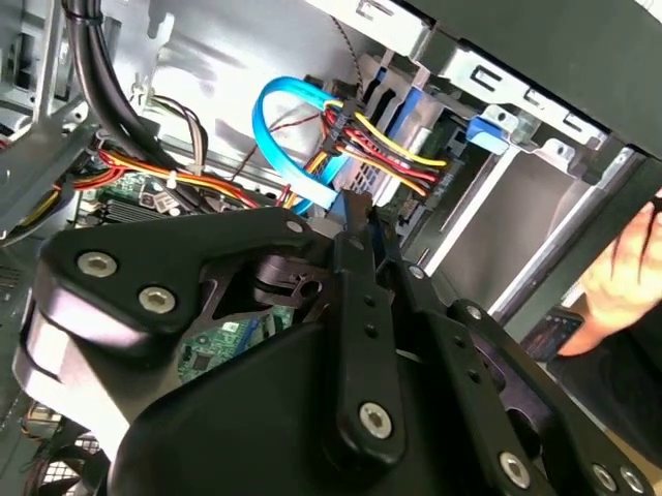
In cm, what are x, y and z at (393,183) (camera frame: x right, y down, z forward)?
(2.9, -2.8, 18.5)

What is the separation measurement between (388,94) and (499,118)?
7.6cm

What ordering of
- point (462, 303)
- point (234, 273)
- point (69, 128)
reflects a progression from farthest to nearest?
point (69, 128) > point (462, 303) > point (234, 273)

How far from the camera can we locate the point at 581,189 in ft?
0.61

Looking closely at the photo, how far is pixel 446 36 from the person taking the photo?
0.13 meters

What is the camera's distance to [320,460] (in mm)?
61

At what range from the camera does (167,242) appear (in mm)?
83

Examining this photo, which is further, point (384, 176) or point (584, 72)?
point (384, 176)

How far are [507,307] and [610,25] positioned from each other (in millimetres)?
130

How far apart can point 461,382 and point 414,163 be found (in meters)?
0.11

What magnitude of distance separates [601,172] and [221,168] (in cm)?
24.8

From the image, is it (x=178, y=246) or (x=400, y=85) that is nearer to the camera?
(x=178, y=246)

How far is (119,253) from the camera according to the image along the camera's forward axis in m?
0.07

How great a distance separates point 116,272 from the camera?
0.231 ft

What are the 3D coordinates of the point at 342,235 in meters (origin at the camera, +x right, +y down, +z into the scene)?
(0.004, -0.003, 0.120)

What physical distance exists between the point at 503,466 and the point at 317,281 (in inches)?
2.52

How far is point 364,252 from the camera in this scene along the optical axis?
0.12 m

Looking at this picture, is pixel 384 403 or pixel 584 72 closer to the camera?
pixel 384 403

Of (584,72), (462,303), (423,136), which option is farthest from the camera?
(423,136)

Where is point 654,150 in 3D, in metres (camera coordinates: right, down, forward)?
(0.135, -0.040, 0.168)

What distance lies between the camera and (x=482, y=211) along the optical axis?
0.898 ft

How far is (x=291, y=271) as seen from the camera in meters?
0.11

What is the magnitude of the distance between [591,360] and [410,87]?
1.640 feet
